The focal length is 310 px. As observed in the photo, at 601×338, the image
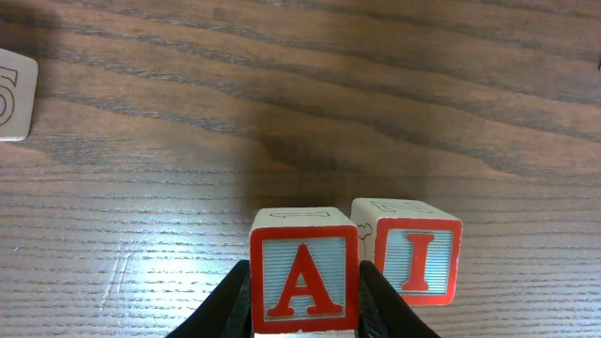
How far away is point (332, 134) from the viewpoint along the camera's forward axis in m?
0.12

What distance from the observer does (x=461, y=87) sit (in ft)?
0.41

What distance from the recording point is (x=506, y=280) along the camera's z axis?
0.452ft

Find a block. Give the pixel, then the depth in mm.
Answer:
(302, 284), 79 mm

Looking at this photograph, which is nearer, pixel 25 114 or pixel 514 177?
pixel 25 114

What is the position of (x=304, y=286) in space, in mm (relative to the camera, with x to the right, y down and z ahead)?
(0, 31, 79)

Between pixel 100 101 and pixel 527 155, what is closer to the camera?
pixel 100 101

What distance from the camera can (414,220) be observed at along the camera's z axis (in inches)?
3.81

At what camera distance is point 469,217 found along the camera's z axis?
13.2cm

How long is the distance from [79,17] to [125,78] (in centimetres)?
2.6

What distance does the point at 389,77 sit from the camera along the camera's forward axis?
12.2cm

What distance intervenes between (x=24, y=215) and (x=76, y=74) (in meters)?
0.06

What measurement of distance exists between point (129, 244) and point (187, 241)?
22 mm

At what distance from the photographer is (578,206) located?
13.7 cm

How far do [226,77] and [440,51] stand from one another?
8.6 cm

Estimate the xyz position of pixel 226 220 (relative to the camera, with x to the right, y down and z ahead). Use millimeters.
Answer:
(-30, 20, 121)

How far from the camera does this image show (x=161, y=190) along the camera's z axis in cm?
11.7
